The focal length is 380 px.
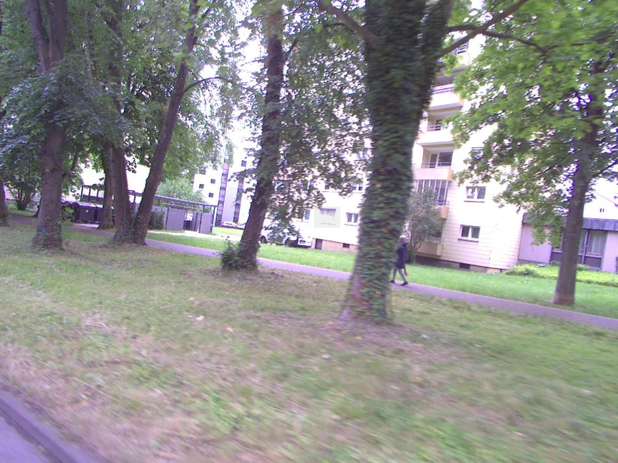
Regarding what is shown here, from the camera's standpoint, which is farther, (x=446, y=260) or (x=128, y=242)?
(x=446, y=260)

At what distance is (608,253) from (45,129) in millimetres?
29580

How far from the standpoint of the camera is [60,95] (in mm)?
9914

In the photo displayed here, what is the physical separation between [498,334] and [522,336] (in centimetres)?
52

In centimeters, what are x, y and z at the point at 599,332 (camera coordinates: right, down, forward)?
(645, 216, 805)

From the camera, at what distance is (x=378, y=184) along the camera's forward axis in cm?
552

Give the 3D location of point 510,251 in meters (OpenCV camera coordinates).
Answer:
(14.37, 1.40, 26.46)

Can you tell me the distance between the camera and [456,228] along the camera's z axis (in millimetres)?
26249

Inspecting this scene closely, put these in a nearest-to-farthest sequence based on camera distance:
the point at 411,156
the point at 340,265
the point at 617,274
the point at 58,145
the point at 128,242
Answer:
the point at 411,156 → the point at 58,145 → the point at 128,242 → the point at 340,265 → the point at 617,274

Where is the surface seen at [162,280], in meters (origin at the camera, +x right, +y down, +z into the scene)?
(-3.26, 1.06, 8.81)

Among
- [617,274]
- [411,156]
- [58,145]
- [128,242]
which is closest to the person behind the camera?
[411,156]

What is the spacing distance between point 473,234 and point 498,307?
1643 cm

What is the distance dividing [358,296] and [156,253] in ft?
35.7

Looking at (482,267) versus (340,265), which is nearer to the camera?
(340,265)

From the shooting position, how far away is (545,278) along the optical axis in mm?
21886

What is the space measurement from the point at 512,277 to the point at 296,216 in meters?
18.1

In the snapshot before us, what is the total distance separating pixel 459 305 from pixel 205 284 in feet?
21.4

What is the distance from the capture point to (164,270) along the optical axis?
34.8 feet

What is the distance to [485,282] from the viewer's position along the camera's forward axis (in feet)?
58.3

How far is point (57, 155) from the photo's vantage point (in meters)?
10.6

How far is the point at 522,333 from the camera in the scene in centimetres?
735

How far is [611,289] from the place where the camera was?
60.1 ft

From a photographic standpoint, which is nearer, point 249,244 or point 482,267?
point 249,244
